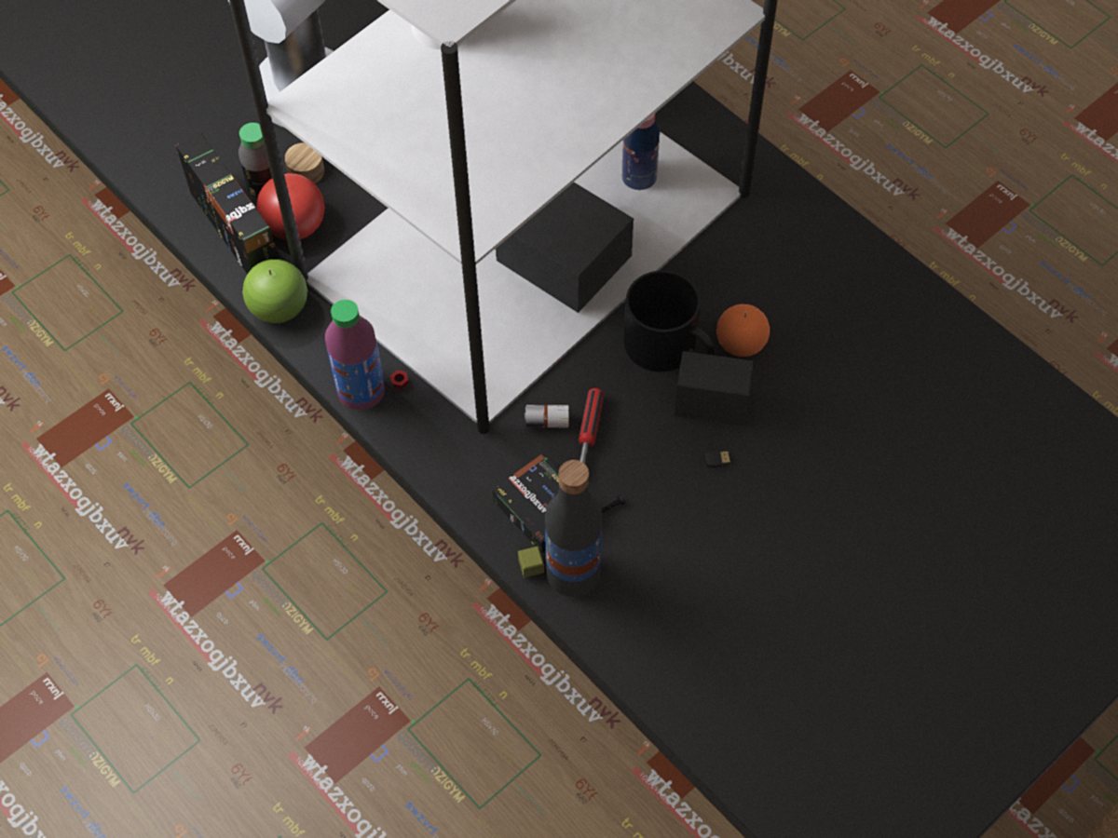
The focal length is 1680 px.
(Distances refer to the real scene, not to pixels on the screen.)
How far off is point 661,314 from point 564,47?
36.7 cm

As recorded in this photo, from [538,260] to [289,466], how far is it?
0.88 metres

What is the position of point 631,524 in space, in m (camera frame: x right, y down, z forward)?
(0.082, 0.120, 1.909)

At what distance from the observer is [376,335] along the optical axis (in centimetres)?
203.6

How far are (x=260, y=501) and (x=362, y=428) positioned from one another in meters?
0.79

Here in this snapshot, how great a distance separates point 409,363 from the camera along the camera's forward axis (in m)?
2.02

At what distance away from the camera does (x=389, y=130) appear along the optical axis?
5.868 ft

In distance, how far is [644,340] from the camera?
1.97 metres

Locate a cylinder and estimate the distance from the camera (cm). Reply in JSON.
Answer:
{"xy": [305, 162], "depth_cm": 214.5}

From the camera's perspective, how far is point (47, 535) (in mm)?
2687

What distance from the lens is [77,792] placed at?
2.47 m

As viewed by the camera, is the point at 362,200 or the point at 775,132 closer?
the point at 362,200

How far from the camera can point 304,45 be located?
211.3cm

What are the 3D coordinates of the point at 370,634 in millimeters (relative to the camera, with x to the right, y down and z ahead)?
(-292, 334, 2596)

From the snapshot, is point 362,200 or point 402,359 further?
point 362,200

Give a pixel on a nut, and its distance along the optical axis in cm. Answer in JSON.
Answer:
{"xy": [400, 384], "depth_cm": 199.6}

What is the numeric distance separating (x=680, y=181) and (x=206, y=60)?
0.67 metres

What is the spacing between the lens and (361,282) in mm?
2076
